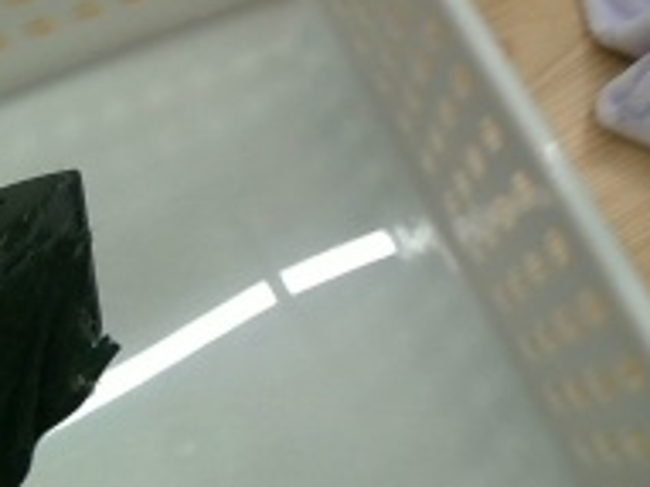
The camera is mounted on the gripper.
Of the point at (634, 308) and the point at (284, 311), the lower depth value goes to the point at (634, 308).
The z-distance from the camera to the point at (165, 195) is 23.8 centimetres.
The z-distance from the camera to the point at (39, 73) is 24.5 centimetres.
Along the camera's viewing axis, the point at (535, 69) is 25.1 centimetres out.
